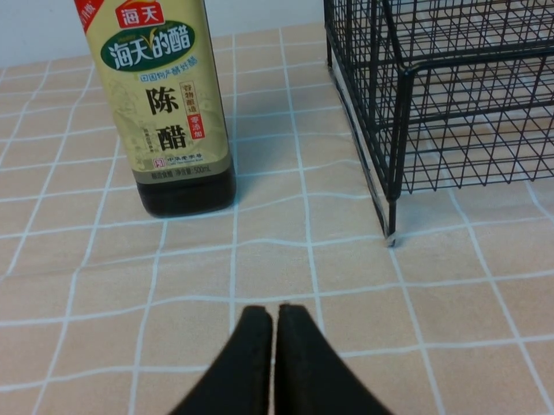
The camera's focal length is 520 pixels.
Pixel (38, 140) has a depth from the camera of 433mm.
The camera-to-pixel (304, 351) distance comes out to 92mm.
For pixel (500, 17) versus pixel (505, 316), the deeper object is pixel (500, 17).
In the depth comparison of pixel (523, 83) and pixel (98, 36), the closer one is pixel (98, 36).
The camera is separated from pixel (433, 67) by 248mm.
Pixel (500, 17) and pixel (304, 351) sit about 526mm from each other.
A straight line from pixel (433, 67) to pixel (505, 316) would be 133mm long.
